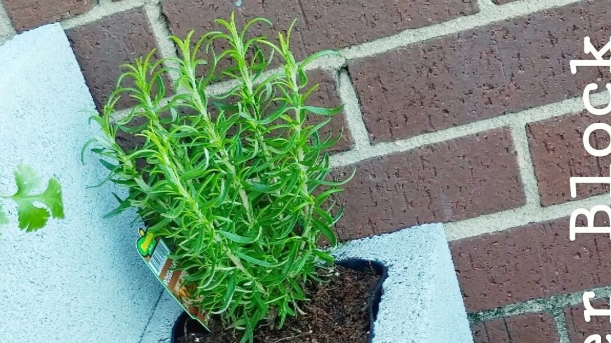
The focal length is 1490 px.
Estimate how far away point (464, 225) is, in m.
1.056
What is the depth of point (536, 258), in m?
1.062
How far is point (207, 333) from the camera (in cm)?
102.3
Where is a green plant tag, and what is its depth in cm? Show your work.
Pixel: (169, 274)
Endpoints: (139, 231), (207, 328)
Size in the image = sqrt((207 - 139)**2 + (328 - 231)**2) = 118 px
Physical size ~ 8.0 cm
Depth = focal length * physical size / size in the image = 1490 * 8.0 / 118 = 101.0 cm
